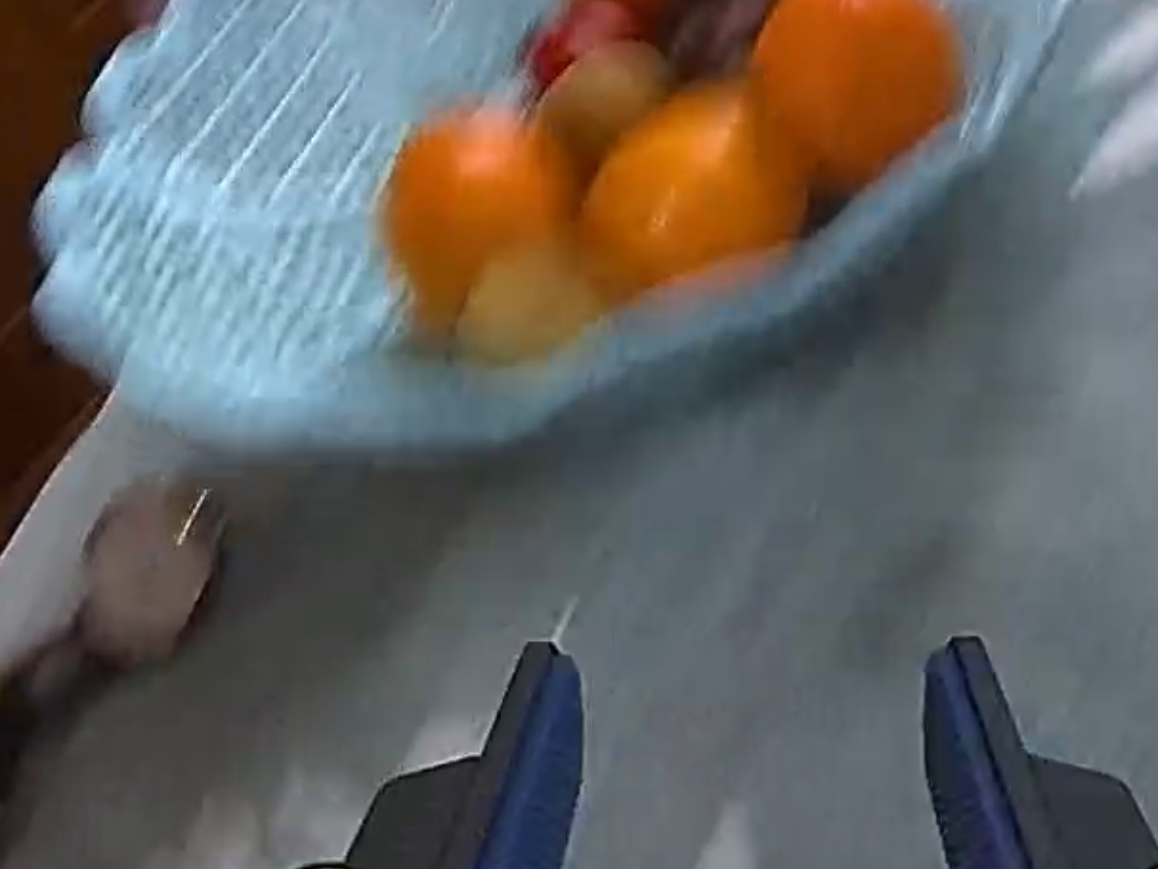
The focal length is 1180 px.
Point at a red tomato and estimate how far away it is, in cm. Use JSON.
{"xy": [597, 23], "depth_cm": 24.6}
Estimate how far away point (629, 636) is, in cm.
18.3
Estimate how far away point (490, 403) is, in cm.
15.6
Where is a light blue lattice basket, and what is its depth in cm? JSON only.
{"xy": [205, 230], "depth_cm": 24.3}
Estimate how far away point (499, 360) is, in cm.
19.2
